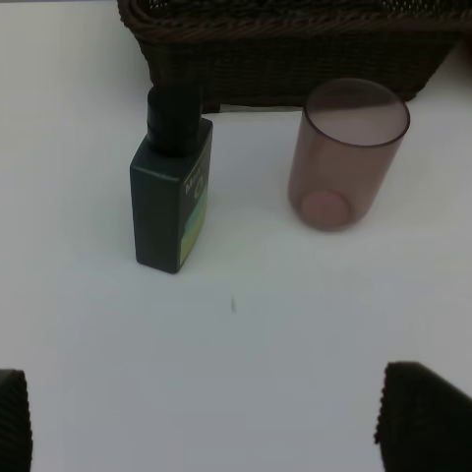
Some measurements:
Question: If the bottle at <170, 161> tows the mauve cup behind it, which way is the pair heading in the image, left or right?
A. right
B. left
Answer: B.

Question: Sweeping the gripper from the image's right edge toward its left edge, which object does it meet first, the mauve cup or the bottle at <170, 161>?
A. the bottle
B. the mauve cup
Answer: B.

